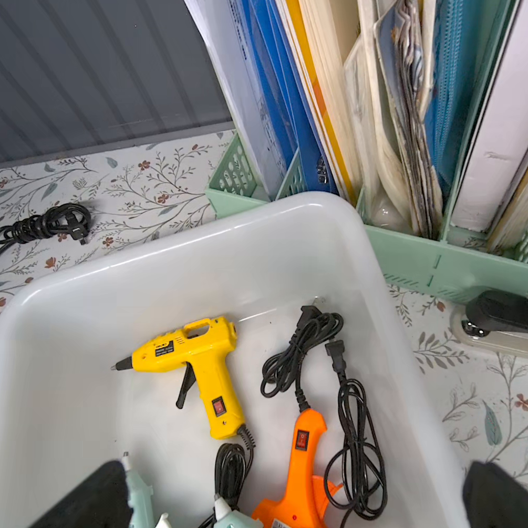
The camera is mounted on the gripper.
Q: Which word wrongly describes where the yellow glue gun is relative to the stapler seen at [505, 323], right or left?
A: right
Q: Suppose the yellow glue gun leans over sideways onto the stapler. Which side of the yellow glue gun should be propped, right or left, camera's view?
A: right
Q: To centre the storage box seen at [68, 413] by trimming the frame, which side should I trim, right or left?
A: right
Q: For the quickest grab of the storage box seen at [68, 413], should the gripper parked at the right or left edge of the picture be used?
A: left
